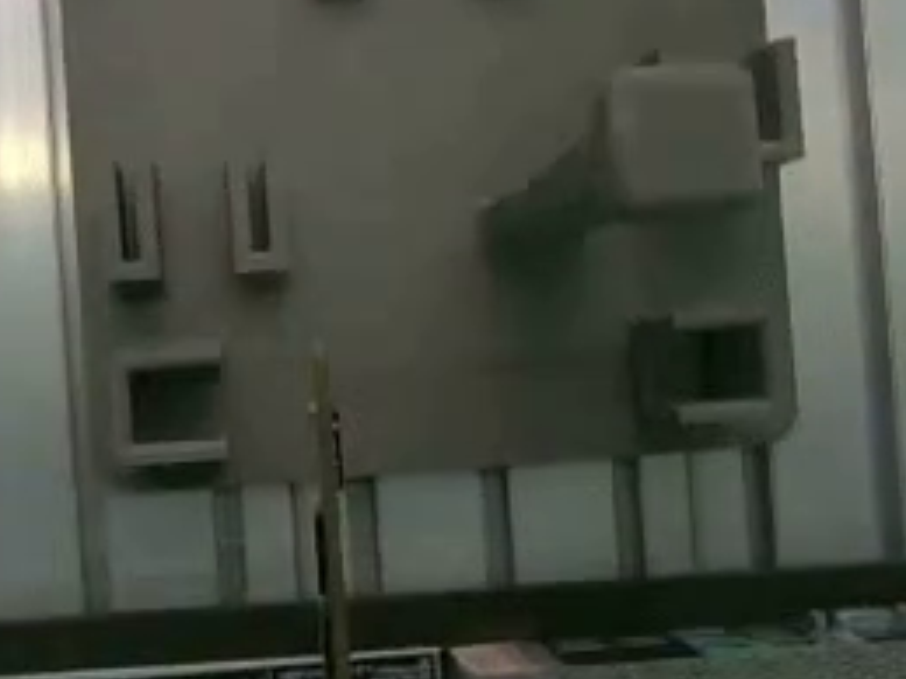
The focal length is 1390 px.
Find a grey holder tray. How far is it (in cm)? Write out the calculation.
Position in the image: (435, 96)
Opposite edges: (72, 129), (790, 69)
Span in the image = √((790 - 72)² + (129 - 69)²) = 721 px
True span ≈ 20.0 cm
Distance = focal length × true span / span in the image = 1390 × 20.0 / 721 = 38.6 cm
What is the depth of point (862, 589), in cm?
39.4
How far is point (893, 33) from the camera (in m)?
0.417
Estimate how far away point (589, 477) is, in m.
0.411
